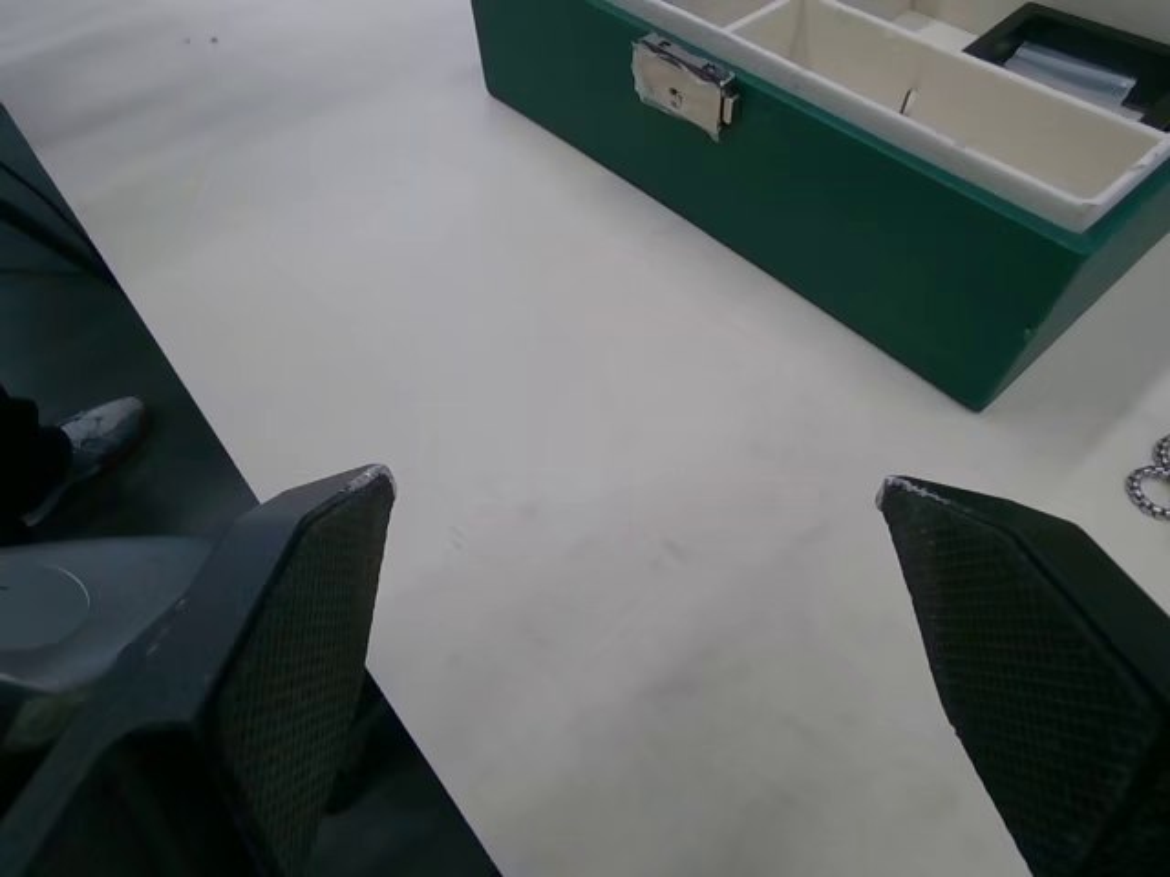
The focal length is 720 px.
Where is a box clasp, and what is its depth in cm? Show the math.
Pixel: (686, 83)
Endpoints: (665, 112), (695, 57)
Apparent size = sqrt((695 - 665)^2 + (112 - 57)^2) = 63 px
True size ≈ 1.7 cm
Depth = focal length * true size / apparent size = 720 * 1.7 / 63 = 19.4 cm
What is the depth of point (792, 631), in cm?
16.0
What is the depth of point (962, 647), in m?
0.083
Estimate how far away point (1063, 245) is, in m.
0.155
